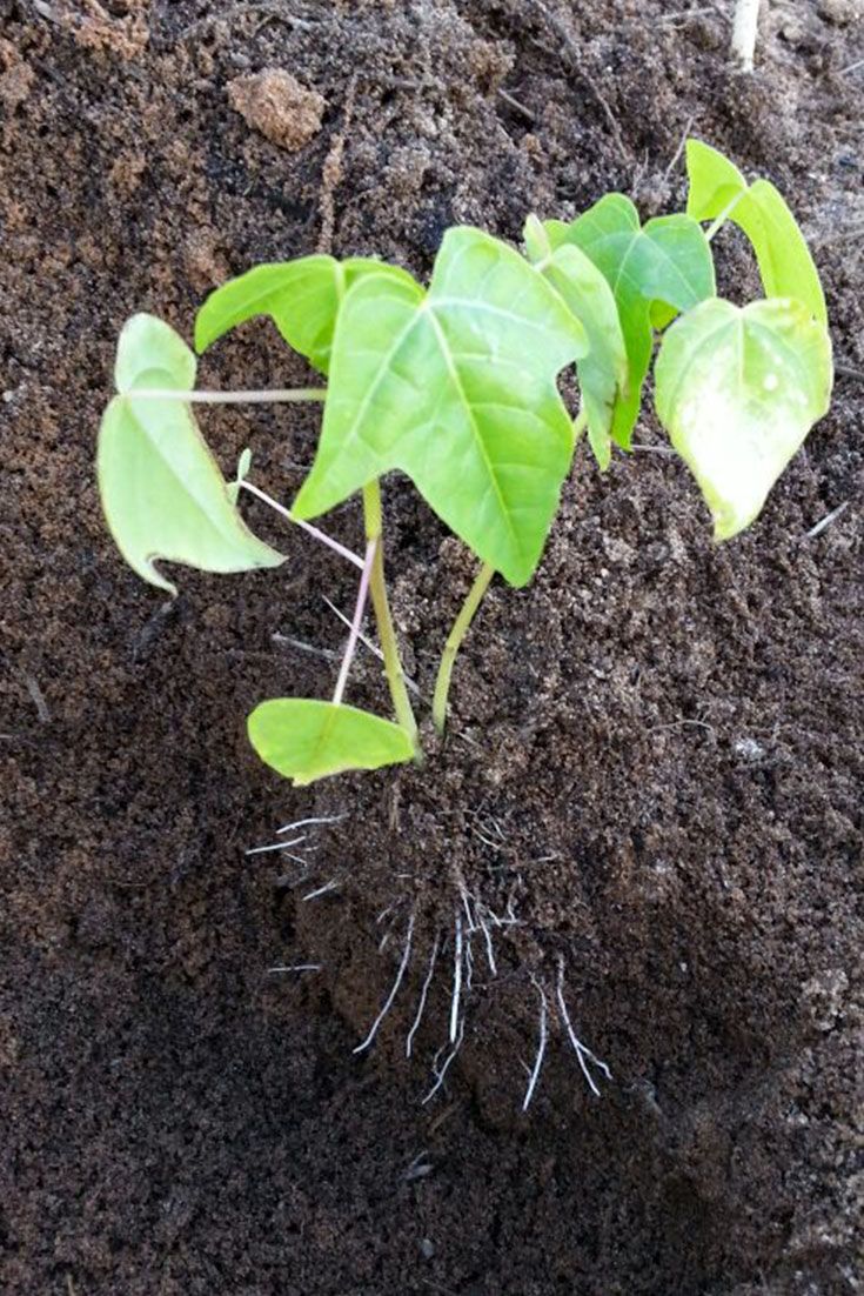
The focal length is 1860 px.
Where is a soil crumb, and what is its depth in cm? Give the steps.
Pixel: (278, 106)
Opposite edges: (232, 80), (317, 131)
Size in the image = √((317 - 232)² + (131 - 80)²) = 99 px
Real size ≈ 2.0 cm
Depth = focal length × real size / size in the image = 1860 × 2.0 / 99 = 37.6 cm
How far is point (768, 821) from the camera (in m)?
0.351
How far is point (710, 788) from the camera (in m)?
0.353
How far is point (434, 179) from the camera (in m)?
0.374
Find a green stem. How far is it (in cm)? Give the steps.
Pixel: (386, 619)
Opposite edges: (366, 486), (417, 759)
Size in the image = √((417 - 366)² + (759 - 486)²) = 278 px
Real size ≈ 4.8 cm
Depth = focal length × real size / size in the image = 1860 × 4.8 / 278 = 32.1 cm
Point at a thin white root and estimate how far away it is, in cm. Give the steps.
Pixel: (393, 988)
Opposite edges: (361, 1051), (414, 914)
Size in the image = √((414 - 361)² + (1051 - 914)²) = 147 px
Real size ≈ 2.7 cm
Depth = focal length × real size / size in the image = 1860 × 2.7 / 147 = 34.2 cm
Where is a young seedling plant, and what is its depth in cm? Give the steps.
Pixel: (473, 419)
Opposite edges: (142, 574), (810, 256)
Size in the image = √((810 - 142)² + (574 - 256)²) = 740 px
Real size ≈ 11.3 cm
Depth = focal length × real size / size in the image = 1860 × 11.3 / 740 = 28.4 cm
